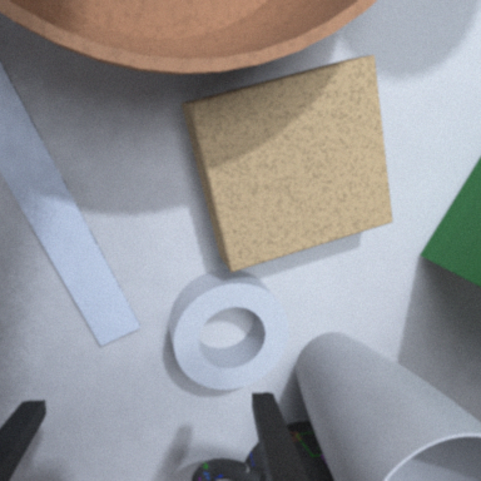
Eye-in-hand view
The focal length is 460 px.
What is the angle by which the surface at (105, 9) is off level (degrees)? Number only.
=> 0
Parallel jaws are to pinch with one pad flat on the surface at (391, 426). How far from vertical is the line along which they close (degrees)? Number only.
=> 87
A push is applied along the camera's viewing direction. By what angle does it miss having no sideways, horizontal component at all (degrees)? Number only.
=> 23
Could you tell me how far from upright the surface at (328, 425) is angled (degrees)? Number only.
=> 7
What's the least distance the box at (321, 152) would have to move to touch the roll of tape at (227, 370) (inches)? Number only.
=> 0.3
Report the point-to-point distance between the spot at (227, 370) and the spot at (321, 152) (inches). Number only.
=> 4.3
